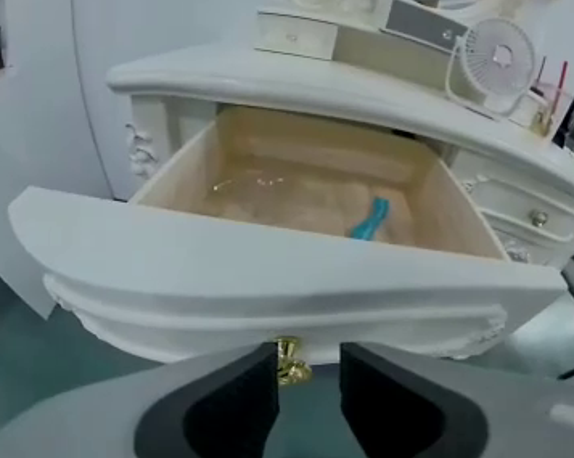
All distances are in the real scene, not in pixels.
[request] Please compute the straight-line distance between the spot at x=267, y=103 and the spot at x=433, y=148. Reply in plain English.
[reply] Roughly 24.4 centimeters in a straight line.
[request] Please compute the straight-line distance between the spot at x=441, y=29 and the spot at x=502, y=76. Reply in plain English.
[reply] Roughly 15.0 centimeters in a straight line.
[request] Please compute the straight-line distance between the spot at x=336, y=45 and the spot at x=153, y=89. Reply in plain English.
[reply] Roughly 39.8 centimeters in a straight line.
